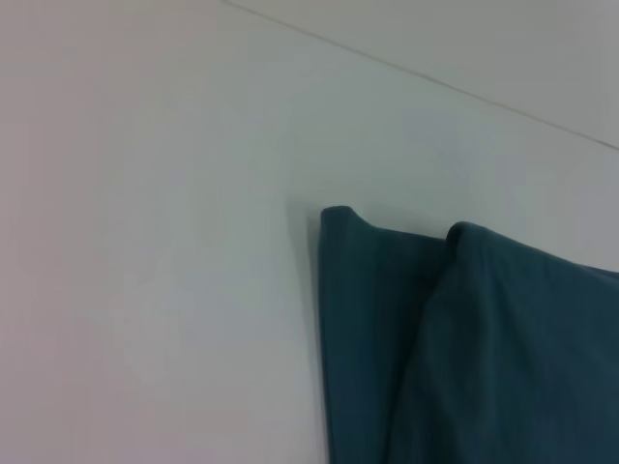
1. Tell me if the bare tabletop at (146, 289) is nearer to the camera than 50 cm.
Yes
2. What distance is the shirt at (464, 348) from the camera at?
23.4 cm
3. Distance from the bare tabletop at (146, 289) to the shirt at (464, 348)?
12.5 cm
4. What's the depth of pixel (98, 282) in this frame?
20.2 cm
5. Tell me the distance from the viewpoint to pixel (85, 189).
21.8 cm
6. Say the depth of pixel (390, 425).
22.0 cm
